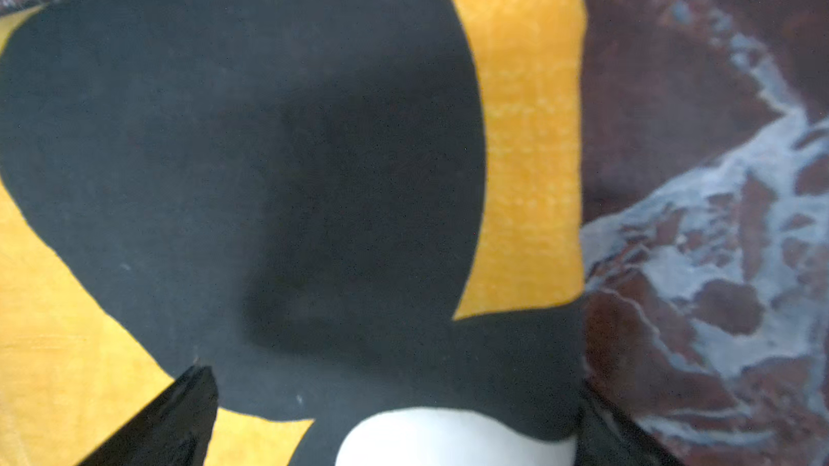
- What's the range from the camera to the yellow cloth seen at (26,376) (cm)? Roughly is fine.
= 15
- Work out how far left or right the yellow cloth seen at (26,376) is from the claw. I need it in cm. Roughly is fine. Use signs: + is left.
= +15
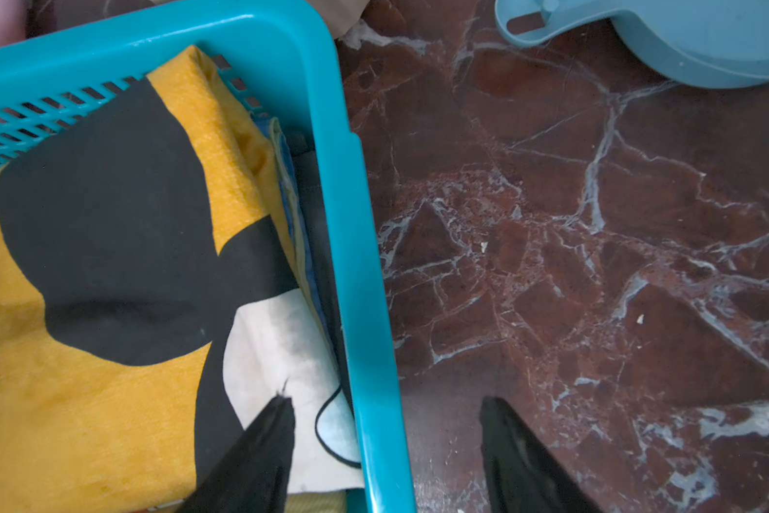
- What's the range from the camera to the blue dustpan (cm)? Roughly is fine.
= 20
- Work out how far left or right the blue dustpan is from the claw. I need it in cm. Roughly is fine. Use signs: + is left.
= -20
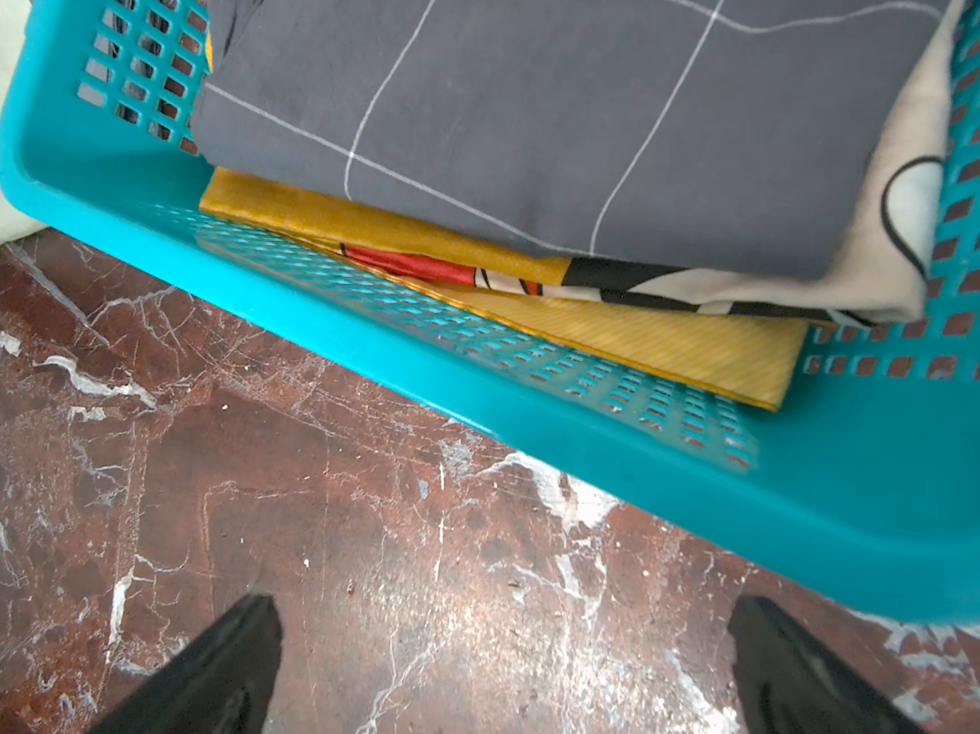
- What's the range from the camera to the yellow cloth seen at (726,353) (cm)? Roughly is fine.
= 16
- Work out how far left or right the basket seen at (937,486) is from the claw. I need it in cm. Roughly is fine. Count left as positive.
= -9
